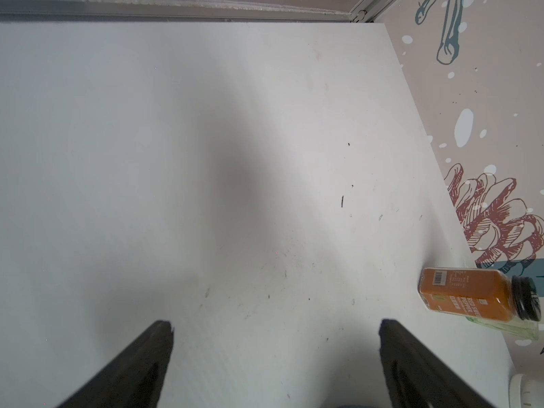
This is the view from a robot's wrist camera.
### How far does the camera sit from the point at <150, 84>, in mm? Use a full sentence.
The image puts the point at <150, 84> at a depth of 156 millimetres.

### I'd like the distance from the camera to the point at <46, 86>. Answer in mm. Use a full sentence.
Relative to the camera, the point at <46, 86> sits at a depth of 125 millimetres.

### Estimate how far the point at <428, 90> lies from the point at <324, 65> in the physical scene. Answer in mm. Use a full sentence.
In the real scene, the point at <324, 65> and the point at <428, 90> are separated by 298 millimetres, point to point.

### Estimate depth: the point at <428, 90>. Answer in mm. Use a full sentence.
The point at <428, 90> lies at roughly 439 millimetres from the camera.

### i need the depth for the point at <324, 65>
Answer in mm. Use a full sentence.
The point at <324, 65> is at a depth of 277 millimetres.

### Is the point at <441, 299> nearer to the camera than the point at <44, 231>, or the other way round? Use a full sentence.
Of the point at <44, 231> and the point at <441, 299>, the one in front from the camera's view is the point at <44, 231>.

### Estimate depth: the point at <256, 243>. Answer in mm. Use a full sentence.
The distance between the lens and the point at <256, 243> is 181 millimetres.

